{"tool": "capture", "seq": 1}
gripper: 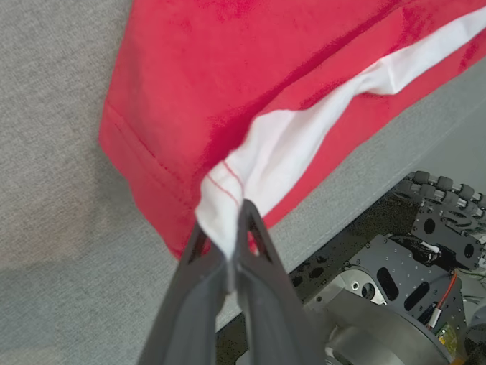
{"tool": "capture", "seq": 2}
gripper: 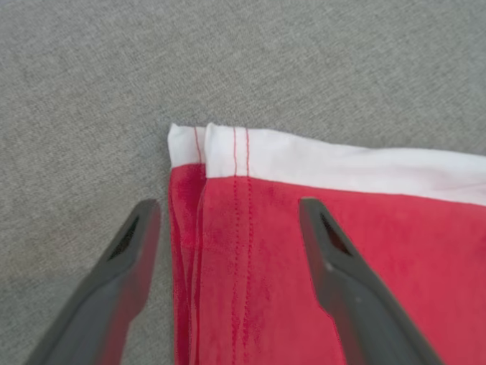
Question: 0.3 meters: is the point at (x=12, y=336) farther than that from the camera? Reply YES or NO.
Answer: NO

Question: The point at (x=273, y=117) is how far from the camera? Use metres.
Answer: around 0.181 meters

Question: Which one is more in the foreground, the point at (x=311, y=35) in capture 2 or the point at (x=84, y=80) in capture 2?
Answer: the point at (x=84, y=80) in capture 2

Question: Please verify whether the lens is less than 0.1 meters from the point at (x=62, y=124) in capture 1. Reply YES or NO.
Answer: NO

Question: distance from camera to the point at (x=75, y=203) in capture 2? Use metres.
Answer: around 0.156 meters

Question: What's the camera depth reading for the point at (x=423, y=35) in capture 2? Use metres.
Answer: around 0.210 meters

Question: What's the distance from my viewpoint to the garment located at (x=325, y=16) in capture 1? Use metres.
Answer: around 0.212 meters

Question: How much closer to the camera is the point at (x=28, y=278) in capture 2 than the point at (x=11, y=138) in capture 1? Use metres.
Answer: 0.025 meters

